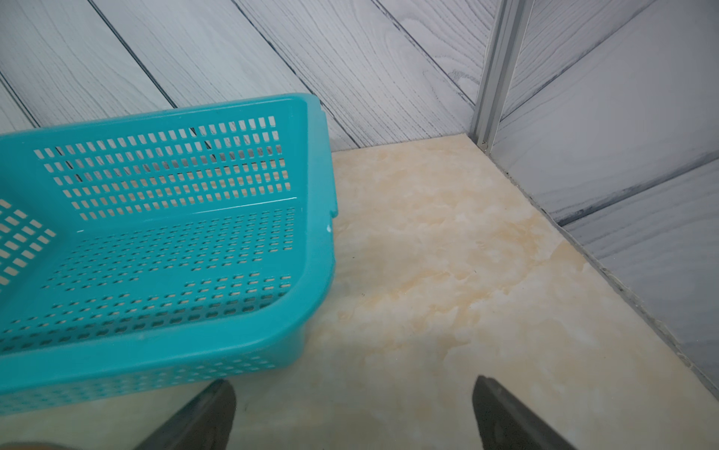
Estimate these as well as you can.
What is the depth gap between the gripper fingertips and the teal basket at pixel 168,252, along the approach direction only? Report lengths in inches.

6.6 inches.

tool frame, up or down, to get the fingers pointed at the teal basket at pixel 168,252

Down.

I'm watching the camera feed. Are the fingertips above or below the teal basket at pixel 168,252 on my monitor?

Below.

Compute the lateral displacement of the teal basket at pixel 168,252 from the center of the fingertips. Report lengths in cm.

Left by 19.8 centimetres.

